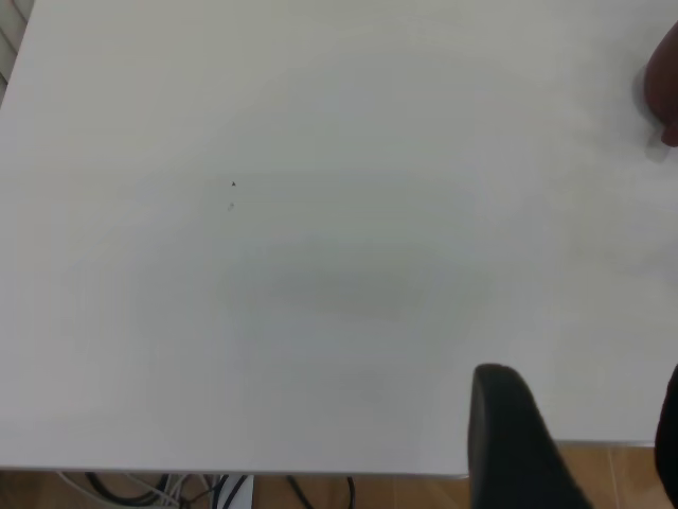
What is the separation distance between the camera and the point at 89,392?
485 mm

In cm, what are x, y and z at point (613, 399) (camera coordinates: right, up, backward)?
(19.5, -10.0, -47.8)

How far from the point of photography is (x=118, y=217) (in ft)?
1.803

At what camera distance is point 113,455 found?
1.526ft

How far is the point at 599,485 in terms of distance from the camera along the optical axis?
4.578ft

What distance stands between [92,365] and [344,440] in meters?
0.199

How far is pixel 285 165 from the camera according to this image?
0.571m

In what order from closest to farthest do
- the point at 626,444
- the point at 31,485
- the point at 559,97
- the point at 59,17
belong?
the point at 626,444
the point at 559,97
the point at 59,17
the point at 31,485

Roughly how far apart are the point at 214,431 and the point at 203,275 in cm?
12.6

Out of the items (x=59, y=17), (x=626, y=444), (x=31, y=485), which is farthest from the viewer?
(x=31, y=485)

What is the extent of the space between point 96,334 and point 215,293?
0.310 feet

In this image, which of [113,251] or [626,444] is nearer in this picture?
[626,444]

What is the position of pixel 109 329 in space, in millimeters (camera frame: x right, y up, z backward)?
(-183, -52, -506)

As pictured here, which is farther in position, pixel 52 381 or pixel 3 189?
pixel 3 189

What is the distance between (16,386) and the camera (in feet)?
1.601

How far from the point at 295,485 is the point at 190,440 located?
992 mm

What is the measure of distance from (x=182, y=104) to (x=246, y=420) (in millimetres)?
300

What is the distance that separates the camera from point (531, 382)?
1.590ft

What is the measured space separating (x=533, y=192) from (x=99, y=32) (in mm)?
441

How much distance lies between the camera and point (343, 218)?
21.52 inches

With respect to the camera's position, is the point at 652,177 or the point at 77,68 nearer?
the point at 652,177

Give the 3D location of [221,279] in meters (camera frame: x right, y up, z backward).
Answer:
(-0.100, -0.014, -0.523)

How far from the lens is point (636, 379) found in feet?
1.591
